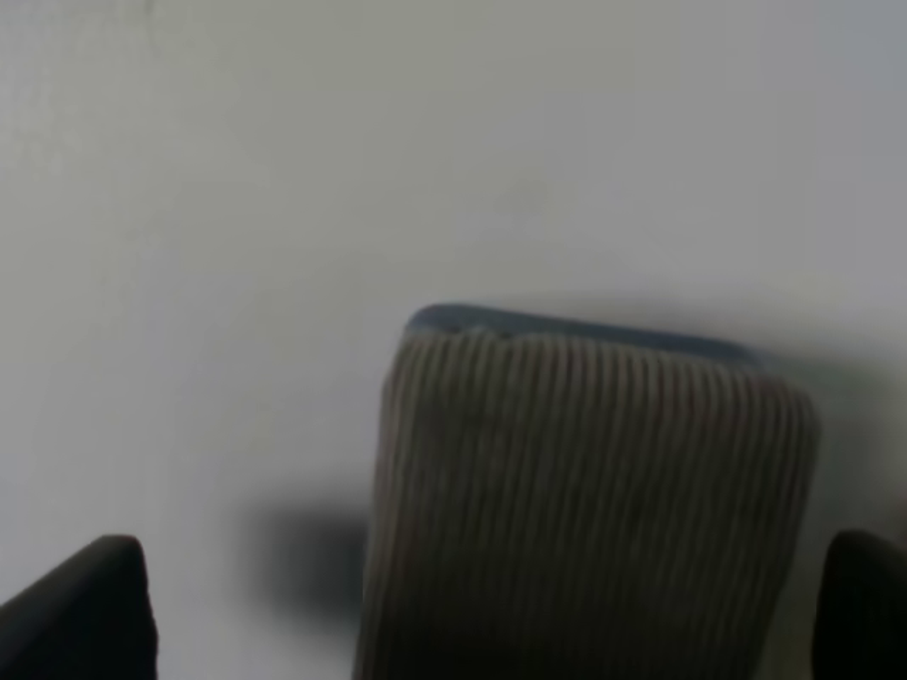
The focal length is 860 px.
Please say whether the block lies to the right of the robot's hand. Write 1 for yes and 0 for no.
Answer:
1
